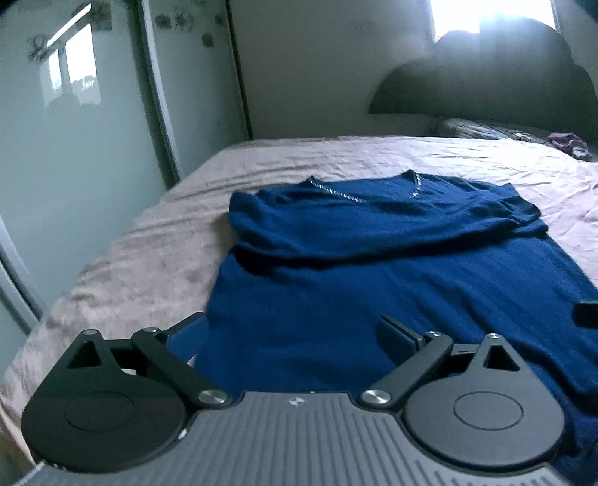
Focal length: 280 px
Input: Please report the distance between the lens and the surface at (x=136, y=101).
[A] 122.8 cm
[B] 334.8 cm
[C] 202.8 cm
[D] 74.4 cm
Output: [D] 74.4 cm
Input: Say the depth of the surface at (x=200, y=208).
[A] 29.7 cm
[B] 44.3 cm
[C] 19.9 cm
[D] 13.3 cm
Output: [B] 44.3 cm
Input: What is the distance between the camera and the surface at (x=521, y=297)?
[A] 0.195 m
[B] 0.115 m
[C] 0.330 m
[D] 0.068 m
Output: [A] 0.195 m
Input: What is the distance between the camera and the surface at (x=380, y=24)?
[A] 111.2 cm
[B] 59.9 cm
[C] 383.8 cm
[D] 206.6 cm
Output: [A] 111.2 cm
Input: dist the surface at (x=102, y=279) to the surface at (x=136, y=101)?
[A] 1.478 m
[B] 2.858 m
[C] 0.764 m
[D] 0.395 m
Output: [C] 0.764 m
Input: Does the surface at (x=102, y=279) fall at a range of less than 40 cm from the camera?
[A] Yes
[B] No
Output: [A] Yes
